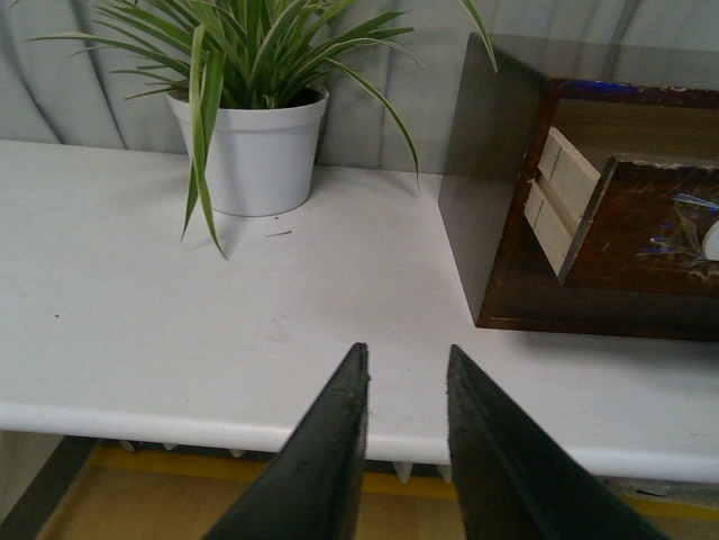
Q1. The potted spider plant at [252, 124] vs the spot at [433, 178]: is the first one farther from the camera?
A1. no

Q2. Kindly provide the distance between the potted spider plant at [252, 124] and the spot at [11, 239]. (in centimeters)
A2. 29.9 cm

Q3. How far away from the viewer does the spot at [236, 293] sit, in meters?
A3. 0.434 m

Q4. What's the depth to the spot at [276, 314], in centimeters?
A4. 41.0 cm

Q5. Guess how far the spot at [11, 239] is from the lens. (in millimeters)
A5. 494 mm

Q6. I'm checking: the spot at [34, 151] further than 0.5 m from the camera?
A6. yes

